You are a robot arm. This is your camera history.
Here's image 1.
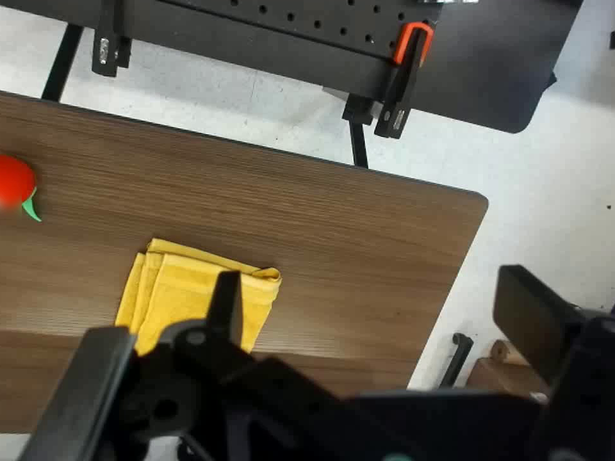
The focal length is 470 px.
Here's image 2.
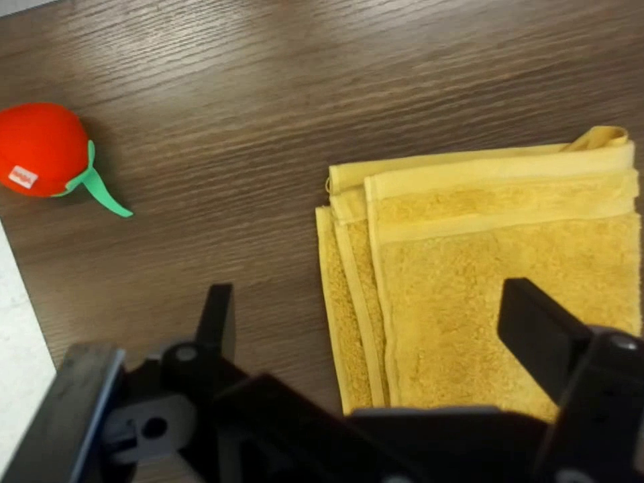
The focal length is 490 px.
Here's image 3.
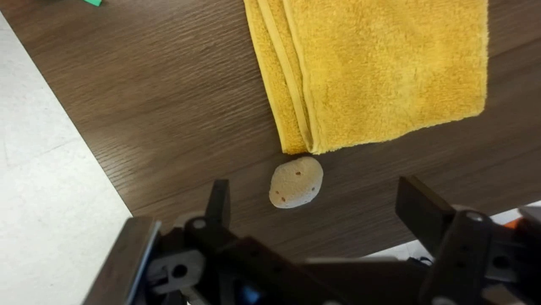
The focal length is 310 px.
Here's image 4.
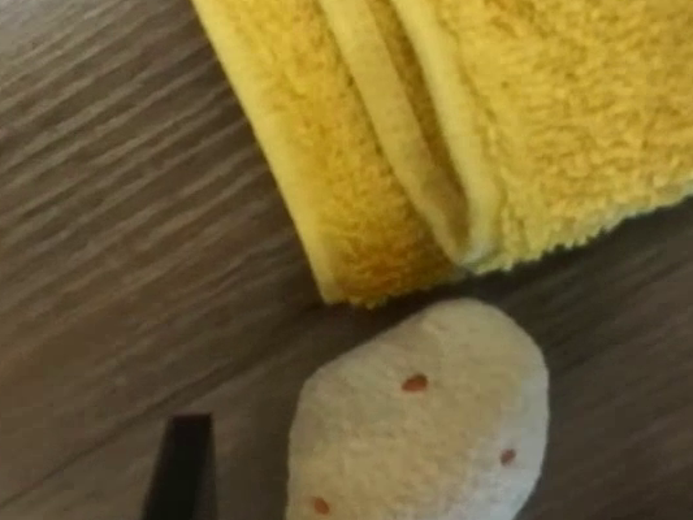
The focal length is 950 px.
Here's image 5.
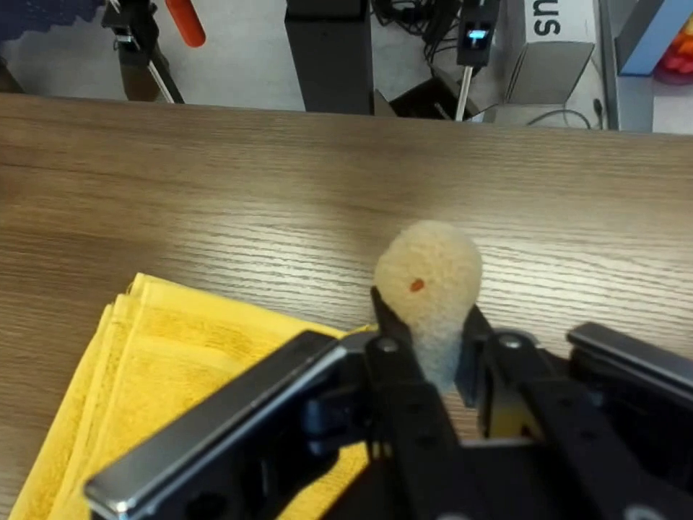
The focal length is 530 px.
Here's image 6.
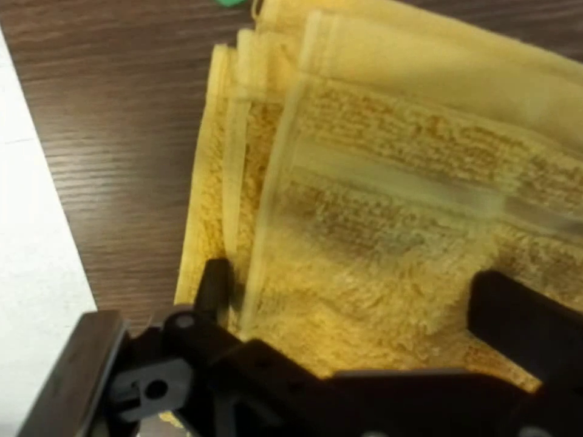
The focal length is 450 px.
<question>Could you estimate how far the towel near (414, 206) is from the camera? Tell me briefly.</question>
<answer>13.5 cm, roughly.</answer>
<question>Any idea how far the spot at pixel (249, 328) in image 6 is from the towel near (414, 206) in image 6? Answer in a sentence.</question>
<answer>They're about 6.9 cm apart.</answer>
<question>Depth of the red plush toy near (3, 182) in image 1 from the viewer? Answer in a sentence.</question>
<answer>Its depth is about 44.4 cm.</answer>
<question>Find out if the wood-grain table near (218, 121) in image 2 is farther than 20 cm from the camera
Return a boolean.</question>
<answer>true</answer>
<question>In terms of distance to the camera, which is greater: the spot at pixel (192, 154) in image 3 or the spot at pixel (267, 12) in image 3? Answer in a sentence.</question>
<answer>I'd go with the spot at pixel (192, 154) in image 3.</answer>
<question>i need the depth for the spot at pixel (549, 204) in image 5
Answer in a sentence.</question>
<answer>The spot at pixel (549, 204) in image 5 sits about 32.5 cm away.</answer>
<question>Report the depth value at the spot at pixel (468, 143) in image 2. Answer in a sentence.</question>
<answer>I'd say 28.6 cm.</answer>
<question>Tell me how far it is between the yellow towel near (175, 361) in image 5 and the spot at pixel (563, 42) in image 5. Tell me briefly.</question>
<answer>About 111.1 cm, straight-line.</answer>
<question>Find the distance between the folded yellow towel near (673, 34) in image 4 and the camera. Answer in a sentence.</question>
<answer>I'd say 16.0 cm.</answer>
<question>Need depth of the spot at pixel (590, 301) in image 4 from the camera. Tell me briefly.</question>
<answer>Depth: 18.0 cm.</answer>
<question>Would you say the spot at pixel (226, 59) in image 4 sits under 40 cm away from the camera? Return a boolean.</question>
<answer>true</answer>
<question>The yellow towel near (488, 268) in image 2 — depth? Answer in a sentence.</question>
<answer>Its depth is about 29.3 cm.</answer>
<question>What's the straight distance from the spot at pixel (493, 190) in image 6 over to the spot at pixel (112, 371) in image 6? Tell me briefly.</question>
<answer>~11.3 cm</answer>
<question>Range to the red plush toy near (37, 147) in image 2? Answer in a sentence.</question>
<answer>It's roughly 24.2 cm from the lens.</answer>
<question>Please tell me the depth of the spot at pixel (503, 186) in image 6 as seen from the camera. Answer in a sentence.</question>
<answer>That's 13.1 cm.</answer>
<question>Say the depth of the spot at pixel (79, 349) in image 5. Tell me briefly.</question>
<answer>Around 32.5 cm.</answer>
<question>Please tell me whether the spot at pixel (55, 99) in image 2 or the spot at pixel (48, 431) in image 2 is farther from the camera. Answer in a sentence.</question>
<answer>The spot at pixel (55, 99) in image 2 is the farther one.</answer>
